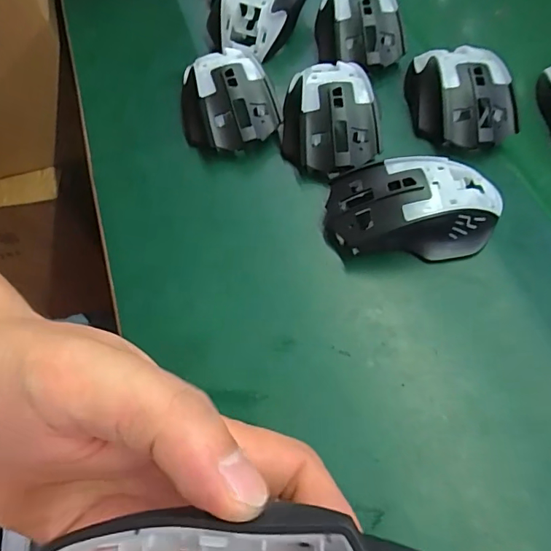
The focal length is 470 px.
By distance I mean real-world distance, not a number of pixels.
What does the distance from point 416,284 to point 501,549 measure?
0.490 ft

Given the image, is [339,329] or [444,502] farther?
[339,329]

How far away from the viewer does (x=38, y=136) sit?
60.8 cm

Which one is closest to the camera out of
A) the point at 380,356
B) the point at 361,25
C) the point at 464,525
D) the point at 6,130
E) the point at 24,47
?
the point at 464,525

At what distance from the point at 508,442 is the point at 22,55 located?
57.5 centimetres

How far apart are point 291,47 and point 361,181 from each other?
0.605 ft

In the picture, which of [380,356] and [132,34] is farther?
[132,34]

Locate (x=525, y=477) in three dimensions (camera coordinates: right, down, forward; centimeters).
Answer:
(13.1, 10.6, 24.7)

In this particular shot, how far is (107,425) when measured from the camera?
131 mm

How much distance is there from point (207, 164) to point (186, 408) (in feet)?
0.894

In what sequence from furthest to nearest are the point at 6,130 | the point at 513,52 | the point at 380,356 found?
the point at 513,52 > the point at 6,130 > the point at 380,356

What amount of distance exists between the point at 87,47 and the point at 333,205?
29.5 centimetres

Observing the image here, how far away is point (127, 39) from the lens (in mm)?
441

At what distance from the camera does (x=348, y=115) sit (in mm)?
336

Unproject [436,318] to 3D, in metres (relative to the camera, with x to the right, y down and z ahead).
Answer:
(0.100, 0.026, 0.293)

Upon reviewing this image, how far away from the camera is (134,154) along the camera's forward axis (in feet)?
1.265

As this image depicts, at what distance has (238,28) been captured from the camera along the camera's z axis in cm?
41.0

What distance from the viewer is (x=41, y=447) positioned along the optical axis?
0.135 m

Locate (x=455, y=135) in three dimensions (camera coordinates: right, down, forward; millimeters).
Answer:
(130, -101, 342)

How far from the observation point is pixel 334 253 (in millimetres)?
323

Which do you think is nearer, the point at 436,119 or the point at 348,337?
the point at 348,337

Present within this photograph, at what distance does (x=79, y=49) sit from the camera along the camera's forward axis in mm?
441

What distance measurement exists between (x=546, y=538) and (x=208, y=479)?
20.3 cm
